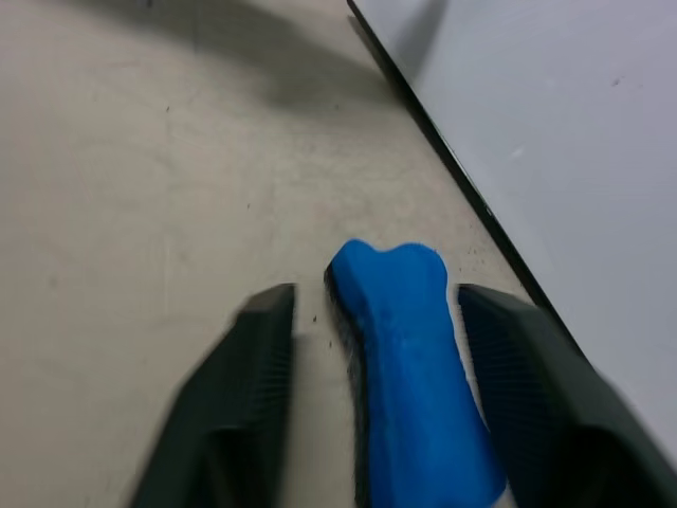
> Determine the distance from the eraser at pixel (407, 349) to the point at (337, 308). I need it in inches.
1.1 in
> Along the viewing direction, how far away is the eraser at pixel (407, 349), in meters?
0.100 m
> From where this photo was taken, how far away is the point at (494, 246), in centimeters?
18.5 cm
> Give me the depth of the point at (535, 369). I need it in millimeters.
69 mm
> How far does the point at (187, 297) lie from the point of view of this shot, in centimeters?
11.0 cm
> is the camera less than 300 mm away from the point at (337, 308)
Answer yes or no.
yes
